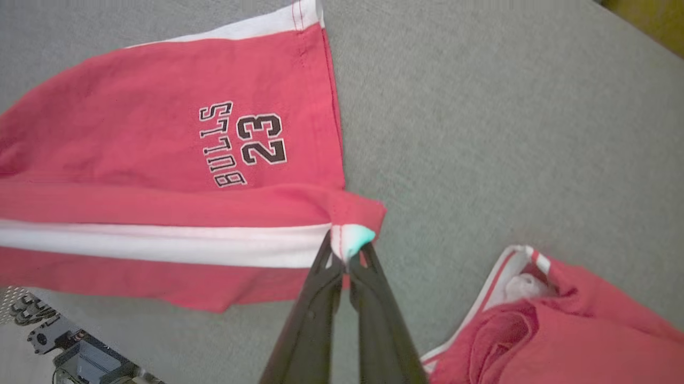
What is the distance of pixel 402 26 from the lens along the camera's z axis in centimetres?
19.5

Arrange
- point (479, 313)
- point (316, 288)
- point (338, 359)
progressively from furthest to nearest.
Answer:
point (338, 359) → point (479, 313) → point (316, 288)

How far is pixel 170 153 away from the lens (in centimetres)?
19.7

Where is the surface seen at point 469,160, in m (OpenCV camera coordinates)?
(0.095, -0.039, 0.195)

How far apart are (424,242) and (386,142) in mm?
81

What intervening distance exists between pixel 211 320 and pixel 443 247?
20.5 centimetres

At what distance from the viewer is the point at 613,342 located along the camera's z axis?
6.12 inches

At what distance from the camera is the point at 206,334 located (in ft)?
0.761

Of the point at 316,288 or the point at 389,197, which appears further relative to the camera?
the point at 389,197

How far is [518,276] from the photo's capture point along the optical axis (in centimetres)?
17.6

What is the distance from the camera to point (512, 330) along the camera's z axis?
165 mm

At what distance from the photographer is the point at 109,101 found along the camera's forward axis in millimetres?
196

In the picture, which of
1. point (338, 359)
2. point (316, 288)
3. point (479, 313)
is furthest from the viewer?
point (338, 359)

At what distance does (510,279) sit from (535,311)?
3.4 centimetres

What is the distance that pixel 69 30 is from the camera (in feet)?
0.700

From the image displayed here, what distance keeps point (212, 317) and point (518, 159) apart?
0.279m

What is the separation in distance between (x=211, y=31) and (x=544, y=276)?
299 mm

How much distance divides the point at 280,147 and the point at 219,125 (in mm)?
49

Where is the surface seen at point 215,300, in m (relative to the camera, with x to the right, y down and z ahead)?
(-0.098, 0.067, 0.202)

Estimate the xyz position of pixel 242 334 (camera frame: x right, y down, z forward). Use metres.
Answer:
(-0.086, 0.105, 0.226)

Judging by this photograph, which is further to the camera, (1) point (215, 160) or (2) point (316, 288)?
(1) point (215, 160)

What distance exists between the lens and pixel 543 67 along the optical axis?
0.193 m
